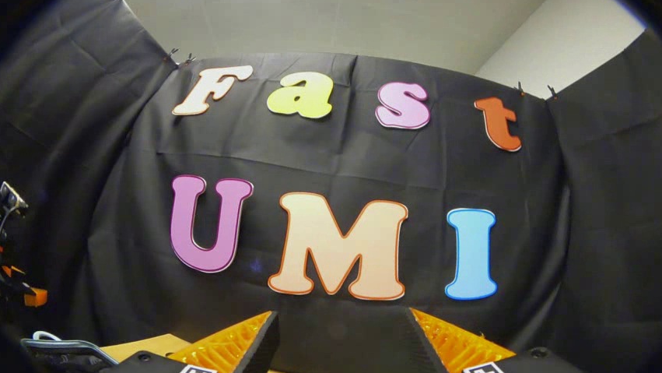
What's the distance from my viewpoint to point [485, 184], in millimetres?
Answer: It's roughly 723 millimetres from the lens.
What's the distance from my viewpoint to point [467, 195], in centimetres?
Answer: 71.3 centimetres from the camera.
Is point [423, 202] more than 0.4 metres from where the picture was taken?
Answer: Yes.
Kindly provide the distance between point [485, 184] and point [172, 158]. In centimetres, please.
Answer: Close to 107.6 centimetres.
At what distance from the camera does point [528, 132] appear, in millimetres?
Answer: Around 794 millimetres.
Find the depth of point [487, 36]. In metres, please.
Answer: 1.548 metres or so.
